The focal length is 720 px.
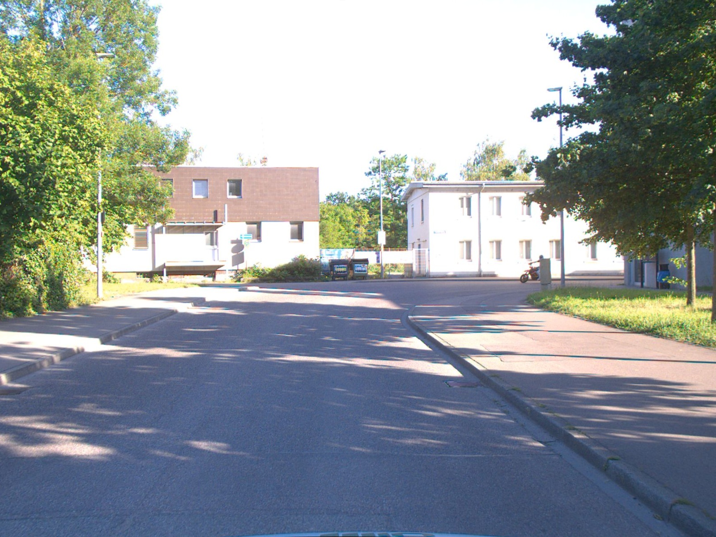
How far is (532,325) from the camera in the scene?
15.1m

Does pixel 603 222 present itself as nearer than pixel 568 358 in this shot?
No

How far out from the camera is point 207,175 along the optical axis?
1938 inches

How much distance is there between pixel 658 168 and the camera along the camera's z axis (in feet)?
42.2

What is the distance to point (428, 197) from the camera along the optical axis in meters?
52.7

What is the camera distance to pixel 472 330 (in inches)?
585

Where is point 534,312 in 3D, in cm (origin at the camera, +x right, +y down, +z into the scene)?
(448, 105, 1851)

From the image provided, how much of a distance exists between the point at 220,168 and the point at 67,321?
109ft

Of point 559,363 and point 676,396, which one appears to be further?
point 559,363

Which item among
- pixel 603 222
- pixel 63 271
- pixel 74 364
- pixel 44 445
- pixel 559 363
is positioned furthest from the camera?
pixel 63 271

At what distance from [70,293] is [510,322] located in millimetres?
14391

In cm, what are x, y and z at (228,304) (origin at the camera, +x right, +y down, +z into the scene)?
(-445, 116, 2470)

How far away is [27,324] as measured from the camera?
1658 centimetres

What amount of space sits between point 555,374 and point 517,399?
1.29m

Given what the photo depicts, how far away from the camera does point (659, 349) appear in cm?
1104

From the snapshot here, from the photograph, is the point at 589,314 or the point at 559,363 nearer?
the point at 559,363

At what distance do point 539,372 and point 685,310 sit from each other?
25.1 ft

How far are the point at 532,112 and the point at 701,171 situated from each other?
3.05m

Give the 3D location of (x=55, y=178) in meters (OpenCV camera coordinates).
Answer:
(-7.45, -2.10, 17.58)

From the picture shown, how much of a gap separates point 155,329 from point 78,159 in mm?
5184

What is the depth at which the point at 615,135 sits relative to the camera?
13557mm

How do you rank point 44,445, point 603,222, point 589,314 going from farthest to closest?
point 589,314
point 603,222
point 44,445

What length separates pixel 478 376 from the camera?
32.4ft
